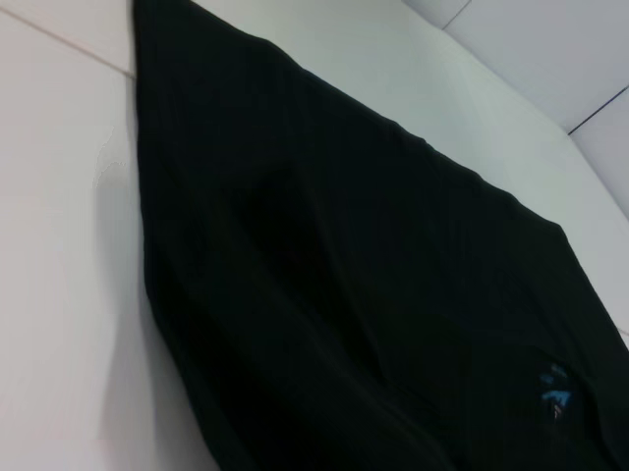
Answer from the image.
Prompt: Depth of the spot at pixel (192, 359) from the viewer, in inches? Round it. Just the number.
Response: 9

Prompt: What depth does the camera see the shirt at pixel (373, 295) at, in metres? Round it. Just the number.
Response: 0.33

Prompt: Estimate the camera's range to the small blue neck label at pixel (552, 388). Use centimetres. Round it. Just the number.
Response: 41

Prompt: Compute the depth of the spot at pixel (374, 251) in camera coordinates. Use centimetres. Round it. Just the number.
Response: 37

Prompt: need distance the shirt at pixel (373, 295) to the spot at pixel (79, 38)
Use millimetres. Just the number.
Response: 203

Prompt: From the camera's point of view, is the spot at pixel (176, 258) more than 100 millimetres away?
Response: yes

